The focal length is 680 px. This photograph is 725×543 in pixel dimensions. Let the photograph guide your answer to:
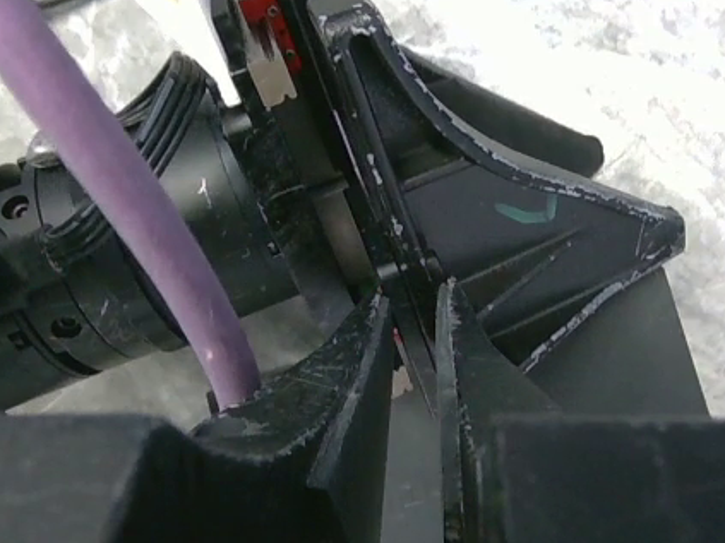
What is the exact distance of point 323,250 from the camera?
15.6 cm

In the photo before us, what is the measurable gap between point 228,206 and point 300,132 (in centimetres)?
2.3

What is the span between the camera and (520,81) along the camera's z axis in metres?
0.23

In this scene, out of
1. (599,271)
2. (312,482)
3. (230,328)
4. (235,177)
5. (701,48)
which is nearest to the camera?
(312,482)

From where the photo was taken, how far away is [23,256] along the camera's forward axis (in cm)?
15.5

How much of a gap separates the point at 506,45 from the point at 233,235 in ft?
0.43

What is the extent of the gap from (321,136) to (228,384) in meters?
0.07

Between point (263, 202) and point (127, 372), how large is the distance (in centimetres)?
16.0

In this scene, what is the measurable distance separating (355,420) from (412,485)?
0.14 m

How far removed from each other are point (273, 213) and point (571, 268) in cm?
7.6

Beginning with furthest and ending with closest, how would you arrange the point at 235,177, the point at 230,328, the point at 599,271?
the point at 599,271, the point at 235,177, the point at 230,328

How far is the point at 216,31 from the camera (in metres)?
0.13

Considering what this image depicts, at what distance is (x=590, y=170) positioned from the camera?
0.730ft

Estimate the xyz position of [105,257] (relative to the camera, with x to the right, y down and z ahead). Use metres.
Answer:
(-0.056, -0.003, 0.155)

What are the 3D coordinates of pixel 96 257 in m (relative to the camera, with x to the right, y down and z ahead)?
(-0.058, -0.003, 0.155)

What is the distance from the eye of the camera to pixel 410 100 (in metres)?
0.13

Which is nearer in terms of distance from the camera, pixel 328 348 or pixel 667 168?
pixel 328 348

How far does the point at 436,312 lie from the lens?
135 millimetres

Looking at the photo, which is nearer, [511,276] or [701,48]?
[511,276]

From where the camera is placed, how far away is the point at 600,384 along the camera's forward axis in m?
0.20

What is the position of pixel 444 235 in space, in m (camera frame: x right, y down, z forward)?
(0.019, -0.008, 0.151)

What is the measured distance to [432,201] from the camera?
0.14 m

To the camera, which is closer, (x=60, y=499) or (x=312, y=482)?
(x=60, y=499)
